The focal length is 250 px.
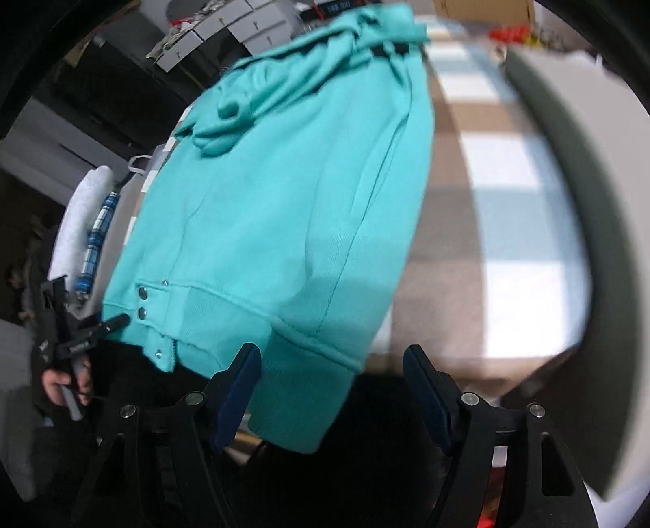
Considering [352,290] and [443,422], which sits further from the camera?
[352,290]

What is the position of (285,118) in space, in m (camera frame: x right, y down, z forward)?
(-0.040, -0.140, 0.181)

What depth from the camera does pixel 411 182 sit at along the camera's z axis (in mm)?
140

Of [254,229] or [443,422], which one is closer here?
[443,422]

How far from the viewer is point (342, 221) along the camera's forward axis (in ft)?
0.448

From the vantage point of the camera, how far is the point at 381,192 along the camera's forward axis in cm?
13.9

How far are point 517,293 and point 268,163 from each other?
7.84 inches

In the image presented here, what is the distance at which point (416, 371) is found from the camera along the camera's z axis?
92 mm

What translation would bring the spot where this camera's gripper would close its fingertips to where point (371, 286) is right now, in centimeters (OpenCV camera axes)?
(1.9, -3.3, 0.1)

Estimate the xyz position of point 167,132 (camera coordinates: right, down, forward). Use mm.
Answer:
(-1407, -1261, 1501)

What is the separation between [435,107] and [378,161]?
4.24 inches

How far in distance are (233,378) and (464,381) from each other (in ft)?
0.389

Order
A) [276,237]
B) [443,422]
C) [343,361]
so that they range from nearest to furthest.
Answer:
[443,422]
[343,361]
[276,237]

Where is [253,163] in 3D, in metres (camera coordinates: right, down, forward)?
(-0.065, -0.096, 0.182)

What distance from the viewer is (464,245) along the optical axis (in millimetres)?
139

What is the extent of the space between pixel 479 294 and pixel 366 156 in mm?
109

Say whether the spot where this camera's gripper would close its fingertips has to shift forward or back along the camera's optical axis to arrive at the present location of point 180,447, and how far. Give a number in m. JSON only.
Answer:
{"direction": "back", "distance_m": 0.083}

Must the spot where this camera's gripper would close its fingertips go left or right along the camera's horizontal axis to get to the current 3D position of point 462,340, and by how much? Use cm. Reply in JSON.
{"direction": "right", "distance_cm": 7.2}

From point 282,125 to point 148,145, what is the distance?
2.575m

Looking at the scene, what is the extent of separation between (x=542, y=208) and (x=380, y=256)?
12.5 centimetres

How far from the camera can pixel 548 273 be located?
0.371 feet

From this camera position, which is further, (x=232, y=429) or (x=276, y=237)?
(x=276, y=237)

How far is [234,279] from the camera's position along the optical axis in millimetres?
162

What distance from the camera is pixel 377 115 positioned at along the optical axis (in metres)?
0.150

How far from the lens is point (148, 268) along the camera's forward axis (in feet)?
0.678

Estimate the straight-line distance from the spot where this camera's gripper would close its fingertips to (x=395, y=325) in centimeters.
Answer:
3.9

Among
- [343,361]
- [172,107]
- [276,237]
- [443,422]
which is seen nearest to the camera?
[443,422]
